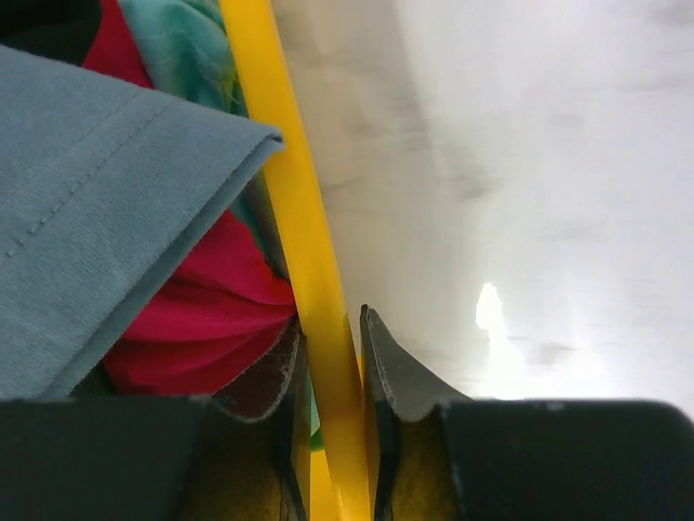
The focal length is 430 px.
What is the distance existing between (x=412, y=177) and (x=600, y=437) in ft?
0.475

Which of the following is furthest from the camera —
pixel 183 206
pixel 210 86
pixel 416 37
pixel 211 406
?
pixel 416 37

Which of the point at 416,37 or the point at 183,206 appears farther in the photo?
the point at 416,37

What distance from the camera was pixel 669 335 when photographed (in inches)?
6.17

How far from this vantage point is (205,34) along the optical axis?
0.427 ft

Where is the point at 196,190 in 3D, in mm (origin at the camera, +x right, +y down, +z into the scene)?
(-35, -17, 99)

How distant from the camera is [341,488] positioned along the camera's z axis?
0.381 ft

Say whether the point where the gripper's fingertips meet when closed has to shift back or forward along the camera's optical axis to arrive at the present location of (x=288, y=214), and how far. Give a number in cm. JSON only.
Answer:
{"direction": "back", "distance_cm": 3.1}

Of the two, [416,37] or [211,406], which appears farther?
[416,37]

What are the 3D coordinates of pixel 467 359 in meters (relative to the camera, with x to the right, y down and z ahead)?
(0.051, 0.041, 0.176)

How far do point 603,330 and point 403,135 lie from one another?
10.8 centimetres

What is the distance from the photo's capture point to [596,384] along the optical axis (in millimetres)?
166

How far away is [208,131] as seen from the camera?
0.337ft

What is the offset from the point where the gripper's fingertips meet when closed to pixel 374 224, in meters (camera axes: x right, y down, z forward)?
(0.014, -0.036, 0.027)

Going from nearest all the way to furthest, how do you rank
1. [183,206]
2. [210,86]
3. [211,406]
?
1. [211,406]
2. [183,206]
3. [210,86]

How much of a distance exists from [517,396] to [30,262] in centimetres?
17.1

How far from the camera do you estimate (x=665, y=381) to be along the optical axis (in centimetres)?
16.0

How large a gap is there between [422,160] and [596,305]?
0.286ft

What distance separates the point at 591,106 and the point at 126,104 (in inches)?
5.90

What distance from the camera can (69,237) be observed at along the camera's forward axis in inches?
3.55

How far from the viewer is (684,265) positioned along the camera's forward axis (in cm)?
15.2

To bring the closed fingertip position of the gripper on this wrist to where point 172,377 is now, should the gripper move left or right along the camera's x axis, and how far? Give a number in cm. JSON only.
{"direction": "left", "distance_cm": 5.4}

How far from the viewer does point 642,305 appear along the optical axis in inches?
6.19

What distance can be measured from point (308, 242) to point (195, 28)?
7.7cm

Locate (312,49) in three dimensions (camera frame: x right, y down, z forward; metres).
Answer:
(-0.013, -0.085, 0.169)

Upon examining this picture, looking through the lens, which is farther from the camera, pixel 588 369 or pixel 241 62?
pixel 588 369

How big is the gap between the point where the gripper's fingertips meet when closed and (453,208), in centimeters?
6.4
